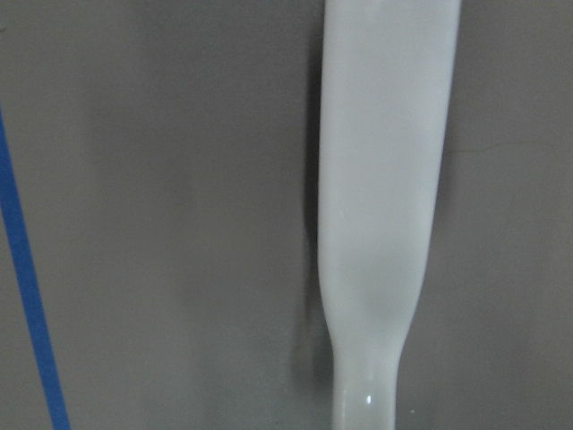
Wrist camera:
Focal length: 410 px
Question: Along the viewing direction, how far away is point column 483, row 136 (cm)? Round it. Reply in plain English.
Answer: Measured from the camera, point column 483, row 136 is 18 cm away.

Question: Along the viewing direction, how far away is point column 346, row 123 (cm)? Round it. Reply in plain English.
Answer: Measured from the camera, point column 346, row 123 is 16 cm away.

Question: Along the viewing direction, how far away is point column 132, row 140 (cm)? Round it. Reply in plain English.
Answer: Measured from the camera, point column 132, row 140 is 19 cm away.

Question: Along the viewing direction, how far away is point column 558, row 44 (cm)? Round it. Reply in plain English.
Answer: Measured from the camera, point column 558, row 44 is 17 cm away.

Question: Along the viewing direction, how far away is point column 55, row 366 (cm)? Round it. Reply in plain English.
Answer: Measured from the camera, point column 55, row 366 is 22 cm away.

